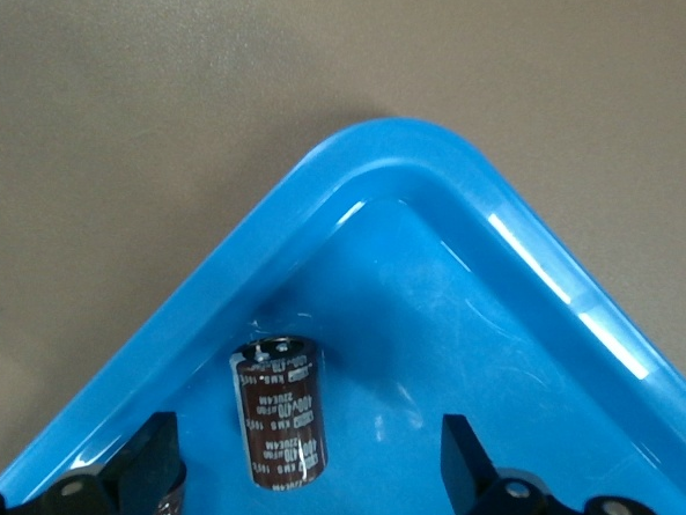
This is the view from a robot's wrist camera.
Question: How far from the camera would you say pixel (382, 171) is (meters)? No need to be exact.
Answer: 0.13 m

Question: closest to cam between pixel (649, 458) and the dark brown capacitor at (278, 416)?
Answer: The dark brown capacitor at (278, 416)

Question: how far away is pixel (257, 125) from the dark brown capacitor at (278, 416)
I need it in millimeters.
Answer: 99 mm

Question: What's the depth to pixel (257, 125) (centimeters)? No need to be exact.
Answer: 16 cm

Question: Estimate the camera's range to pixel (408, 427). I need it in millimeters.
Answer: 175 mm

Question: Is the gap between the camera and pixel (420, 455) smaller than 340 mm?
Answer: Yes

